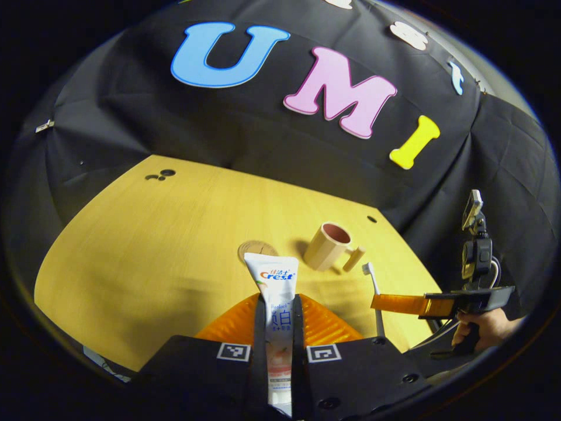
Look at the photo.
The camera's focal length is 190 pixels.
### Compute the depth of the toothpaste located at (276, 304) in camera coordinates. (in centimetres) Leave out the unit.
11.8

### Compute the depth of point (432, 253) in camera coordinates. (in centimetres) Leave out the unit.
83.6

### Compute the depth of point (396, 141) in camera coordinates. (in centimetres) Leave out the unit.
60.6

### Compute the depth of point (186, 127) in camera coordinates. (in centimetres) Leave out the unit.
51.2

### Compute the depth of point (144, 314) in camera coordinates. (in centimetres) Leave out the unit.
18.4

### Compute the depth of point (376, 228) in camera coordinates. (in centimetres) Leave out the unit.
71.5

